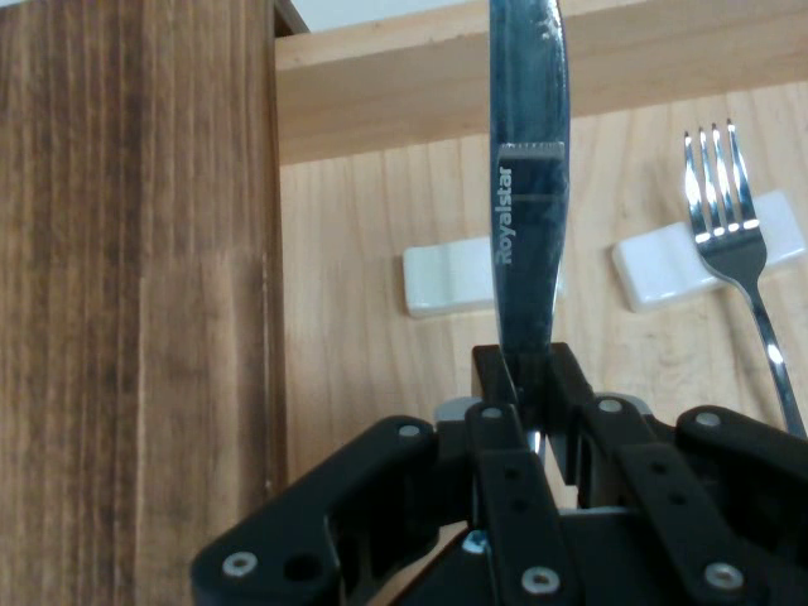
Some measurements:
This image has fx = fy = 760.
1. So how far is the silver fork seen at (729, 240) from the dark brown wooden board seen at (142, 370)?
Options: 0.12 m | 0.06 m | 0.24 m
0.24 m
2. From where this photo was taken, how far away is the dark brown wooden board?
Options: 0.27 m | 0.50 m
0.27 m
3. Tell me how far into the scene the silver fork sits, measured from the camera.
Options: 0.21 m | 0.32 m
0.32 m
